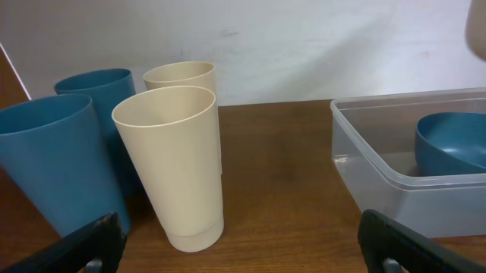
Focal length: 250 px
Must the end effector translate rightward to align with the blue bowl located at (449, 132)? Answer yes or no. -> Yes.
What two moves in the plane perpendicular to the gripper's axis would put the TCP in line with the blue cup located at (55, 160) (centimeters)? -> Left 16.2 cm, down 3.8 cm.
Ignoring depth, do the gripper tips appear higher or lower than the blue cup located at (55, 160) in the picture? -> Lower.
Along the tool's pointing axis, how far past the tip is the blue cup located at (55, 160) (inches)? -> 4.3 in.
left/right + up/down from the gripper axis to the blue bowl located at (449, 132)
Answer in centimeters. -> Right 30.7 cm, down 8.1 cm.
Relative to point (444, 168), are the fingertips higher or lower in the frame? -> Lower.
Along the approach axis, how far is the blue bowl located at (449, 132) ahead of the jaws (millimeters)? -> 260 mm.
